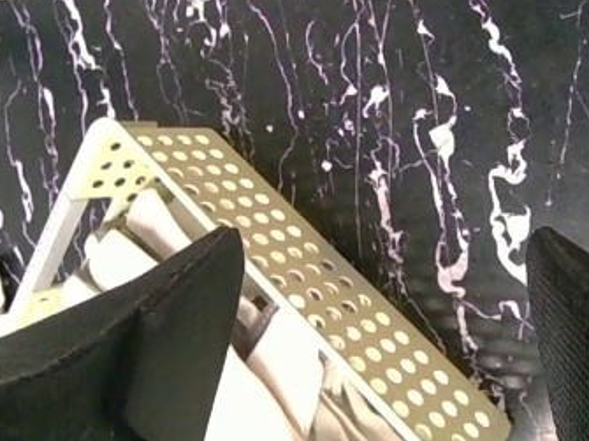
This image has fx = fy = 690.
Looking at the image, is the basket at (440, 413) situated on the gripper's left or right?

Right

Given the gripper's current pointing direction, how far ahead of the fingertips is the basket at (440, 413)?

About 4 centimetres

